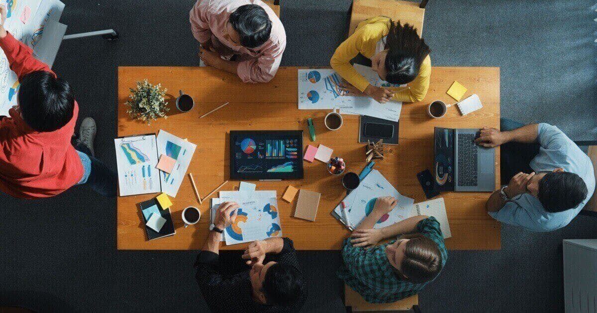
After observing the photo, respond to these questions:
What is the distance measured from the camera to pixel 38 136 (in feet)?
4.34

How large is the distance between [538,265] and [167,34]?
3178 millimetres

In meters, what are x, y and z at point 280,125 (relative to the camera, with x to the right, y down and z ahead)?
(-0.09, -0.16, 1.73)

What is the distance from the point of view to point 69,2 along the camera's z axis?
2.46 metres

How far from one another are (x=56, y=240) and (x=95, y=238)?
0.89 ft

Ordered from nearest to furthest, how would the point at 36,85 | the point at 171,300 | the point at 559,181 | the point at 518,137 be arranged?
1. the point at 36,85
2. the point at 559,181
3. the point at 518,137
4. the point at 171,300

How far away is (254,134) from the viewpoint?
1.71 metres

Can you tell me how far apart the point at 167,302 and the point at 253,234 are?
3.92 feet

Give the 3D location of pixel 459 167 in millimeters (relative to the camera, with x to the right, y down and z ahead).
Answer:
(809, 54, 1696)

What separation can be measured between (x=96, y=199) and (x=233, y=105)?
4.68ft

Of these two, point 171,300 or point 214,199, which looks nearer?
point 214,199

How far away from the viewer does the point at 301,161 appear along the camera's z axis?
1711 millimetres

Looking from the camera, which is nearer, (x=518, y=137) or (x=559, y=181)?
(x=559, y=181)

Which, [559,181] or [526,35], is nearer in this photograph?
[559,181]

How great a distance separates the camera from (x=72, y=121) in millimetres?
1429

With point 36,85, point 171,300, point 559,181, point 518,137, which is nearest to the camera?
point 36,85

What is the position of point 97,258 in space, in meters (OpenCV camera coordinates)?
(-1.42, 0.72, 2.40)

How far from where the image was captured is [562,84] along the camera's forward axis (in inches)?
99.1

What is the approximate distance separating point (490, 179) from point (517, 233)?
106cm

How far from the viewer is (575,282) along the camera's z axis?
7.47 feet

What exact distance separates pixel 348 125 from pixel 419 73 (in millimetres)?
415

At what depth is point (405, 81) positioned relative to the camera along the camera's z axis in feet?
4.92

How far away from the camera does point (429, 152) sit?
68.4 inches
